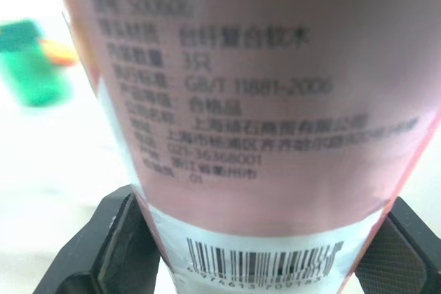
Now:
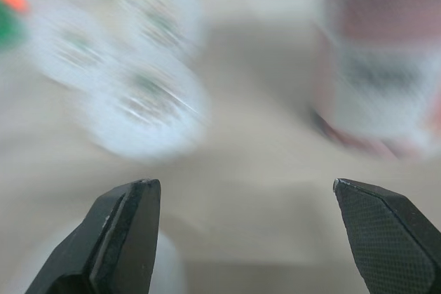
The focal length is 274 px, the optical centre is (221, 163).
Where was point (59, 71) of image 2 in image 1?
[90, 200]
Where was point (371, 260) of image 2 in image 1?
on the gripper
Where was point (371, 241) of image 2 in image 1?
on the gripper
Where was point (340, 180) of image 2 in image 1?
out of view
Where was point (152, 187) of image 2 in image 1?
on the gripper
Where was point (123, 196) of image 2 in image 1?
on the gripper
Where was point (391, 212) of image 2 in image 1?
on the gripper
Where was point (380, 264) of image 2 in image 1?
on the gripper
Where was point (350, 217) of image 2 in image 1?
on the gripper
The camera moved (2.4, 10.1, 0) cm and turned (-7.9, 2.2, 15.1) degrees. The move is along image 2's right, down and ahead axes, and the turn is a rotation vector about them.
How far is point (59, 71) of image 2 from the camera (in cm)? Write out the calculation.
Match in image 1: (90, 200)
Lens distortion: small
Without the rotation = (90, 200) rotated by (7.9, -2.2, -15.1) degrees = (89, 197)
Shift in y = 197 − 71 = 126 px
Pixels from centre = 197 − 163 = 34 px
Depth = (focal length × move down − pixels from centre × move ahead) / shift = (274 × 10.1 − 34 × 0) / 126 = (2767.4 − 0) / 126 = 2767.4 / 126 = 22.0 cm
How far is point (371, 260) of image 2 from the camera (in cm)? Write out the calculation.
Match in image 1: it moves with the camera, so can't triangulate
Depth ≈ 7.7 cm
